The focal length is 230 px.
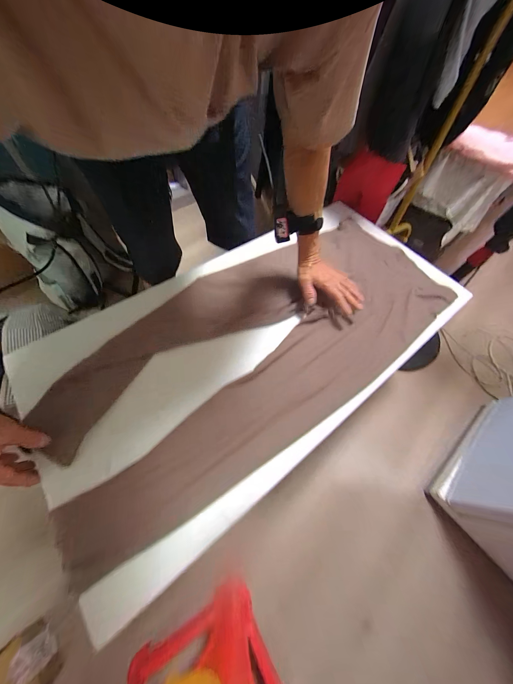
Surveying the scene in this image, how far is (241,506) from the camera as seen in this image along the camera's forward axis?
36.9cm

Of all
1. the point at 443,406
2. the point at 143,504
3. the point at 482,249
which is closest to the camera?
the point at 143,504

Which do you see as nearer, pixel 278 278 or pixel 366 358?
pixel 366 358

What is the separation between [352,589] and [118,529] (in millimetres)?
747

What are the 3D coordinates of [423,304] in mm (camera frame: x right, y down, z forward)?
(411, -92, 559)

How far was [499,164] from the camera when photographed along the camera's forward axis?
767 mm

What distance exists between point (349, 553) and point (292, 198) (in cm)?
100.8

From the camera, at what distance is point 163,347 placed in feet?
1.574

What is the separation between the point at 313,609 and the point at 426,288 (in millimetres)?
956

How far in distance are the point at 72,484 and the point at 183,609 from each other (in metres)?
0.480

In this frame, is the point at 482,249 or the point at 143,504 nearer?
the point at 143,504

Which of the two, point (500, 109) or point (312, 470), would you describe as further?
point (500, 109)

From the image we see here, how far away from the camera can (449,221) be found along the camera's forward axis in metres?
0.911

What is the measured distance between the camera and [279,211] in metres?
0.477

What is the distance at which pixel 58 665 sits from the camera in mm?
563

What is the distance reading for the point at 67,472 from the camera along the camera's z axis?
366 millimetres

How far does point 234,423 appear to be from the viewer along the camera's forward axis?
1.373 feet

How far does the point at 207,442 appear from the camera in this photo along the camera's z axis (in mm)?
404

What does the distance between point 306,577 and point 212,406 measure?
0.715 m

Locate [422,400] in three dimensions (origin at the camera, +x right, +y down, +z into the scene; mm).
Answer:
(686, 243, 941)

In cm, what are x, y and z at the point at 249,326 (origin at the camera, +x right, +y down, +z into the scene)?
(-1.5, -3.4, 51.1)

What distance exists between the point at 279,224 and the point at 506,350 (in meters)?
1.175

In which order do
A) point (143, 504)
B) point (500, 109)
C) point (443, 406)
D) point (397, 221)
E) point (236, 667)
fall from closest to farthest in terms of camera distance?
point (143, 504), point (236, 667), point (397, 221), point (443, 406), point (500, 109)
